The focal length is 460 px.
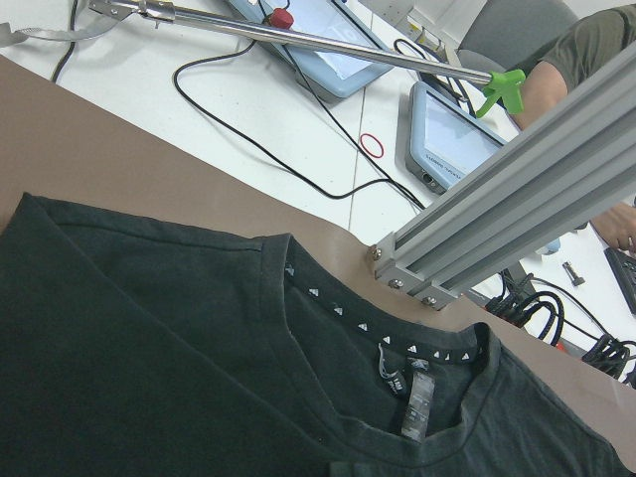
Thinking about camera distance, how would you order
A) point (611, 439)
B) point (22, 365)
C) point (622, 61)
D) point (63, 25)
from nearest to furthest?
point (22, 365) → point (622, 61) → point (611, 439) → point (63, 25)

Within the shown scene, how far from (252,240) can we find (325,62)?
419mm

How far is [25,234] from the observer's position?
21.4 cm

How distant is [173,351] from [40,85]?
17.8 centimetres

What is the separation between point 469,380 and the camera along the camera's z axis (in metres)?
0.337

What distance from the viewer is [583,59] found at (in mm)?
1004

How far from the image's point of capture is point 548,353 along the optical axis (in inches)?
16.41

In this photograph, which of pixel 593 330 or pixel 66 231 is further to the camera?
pixel 593 330

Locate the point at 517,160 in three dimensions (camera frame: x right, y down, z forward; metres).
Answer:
(0.109, -0.044, 0.253)

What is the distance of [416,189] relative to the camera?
64.6cm

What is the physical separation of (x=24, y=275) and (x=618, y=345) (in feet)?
2.099

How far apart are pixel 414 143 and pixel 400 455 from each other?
47.4cm

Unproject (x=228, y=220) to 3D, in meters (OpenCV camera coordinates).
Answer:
(-0.058, -0.014, 0.296)

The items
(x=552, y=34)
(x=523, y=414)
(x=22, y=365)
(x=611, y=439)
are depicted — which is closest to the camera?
(x=22, y=365)

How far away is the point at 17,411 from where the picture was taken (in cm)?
18.2

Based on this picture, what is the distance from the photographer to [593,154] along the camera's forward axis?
0.232m

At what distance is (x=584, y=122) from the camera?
8.78 inches

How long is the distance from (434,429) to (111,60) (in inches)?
17.51

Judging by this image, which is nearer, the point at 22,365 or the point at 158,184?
the point at 22,365

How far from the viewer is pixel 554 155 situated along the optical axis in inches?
9.37

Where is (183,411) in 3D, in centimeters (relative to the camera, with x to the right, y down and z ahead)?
(-6.3, 8.0, 21.7)

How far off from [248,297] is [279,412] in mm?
65

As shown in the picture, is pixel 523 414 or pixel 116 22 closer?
pixel 523 414
